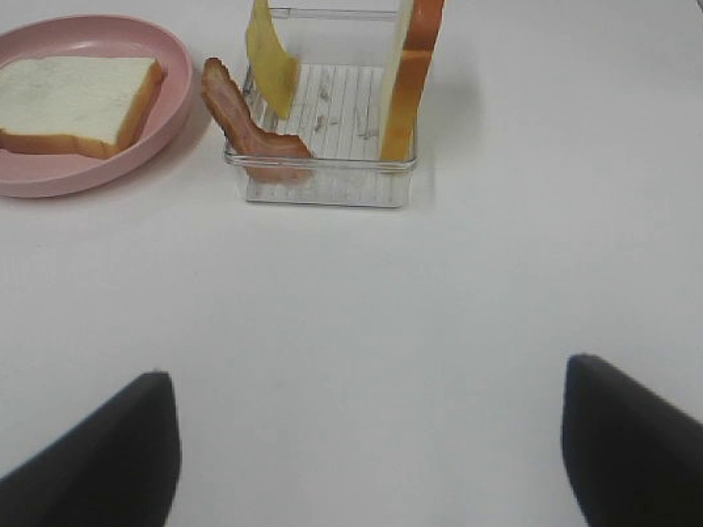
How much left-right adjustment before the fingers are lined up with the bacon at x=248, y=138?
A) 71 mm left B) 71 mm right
A)
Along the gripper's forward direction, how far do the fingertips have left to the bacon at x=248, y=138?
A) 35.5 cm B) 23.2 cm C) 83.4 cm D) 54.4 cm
A)
